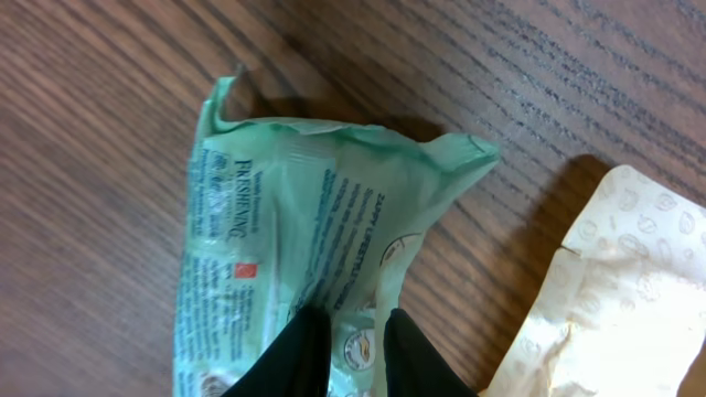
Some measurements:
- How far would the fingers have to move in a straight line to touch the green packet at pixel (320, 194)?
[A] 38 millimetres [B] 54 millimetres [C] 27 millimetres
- A
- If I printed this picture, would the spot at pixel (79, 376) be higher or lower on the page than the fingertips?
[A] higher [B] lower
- B
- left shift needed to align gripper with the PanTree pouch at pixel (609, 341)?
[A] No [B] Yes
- A
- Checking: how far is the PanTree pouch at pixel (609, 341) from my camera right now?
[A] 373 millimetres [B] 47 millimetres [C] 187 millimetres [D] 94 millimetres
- D
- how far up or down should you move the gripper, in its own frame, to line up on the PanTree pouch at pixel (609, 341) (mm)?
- down: 3 millimetres
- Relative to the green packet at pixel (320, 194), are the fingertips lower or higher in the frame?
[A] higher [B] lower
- B
